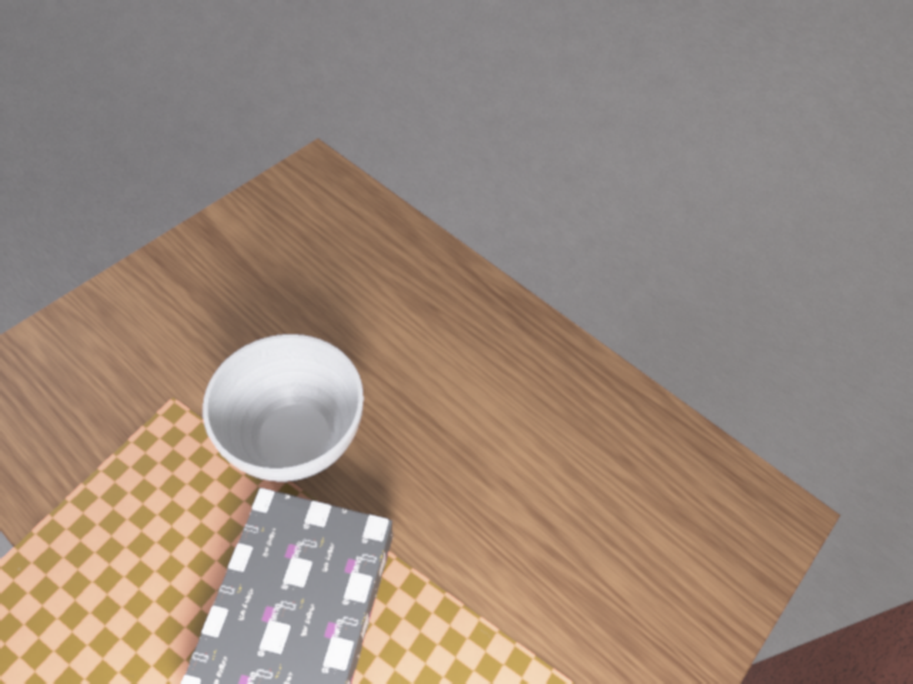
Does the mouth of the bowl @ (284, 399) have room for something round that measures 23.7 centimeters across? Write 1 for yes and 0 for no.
0
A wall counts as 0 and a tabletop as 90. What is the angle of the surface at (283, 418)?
90 deg
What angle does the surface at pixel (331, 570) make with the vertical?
90 deg
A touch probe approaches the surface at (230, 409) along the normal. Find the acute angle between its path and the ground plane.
25 deg
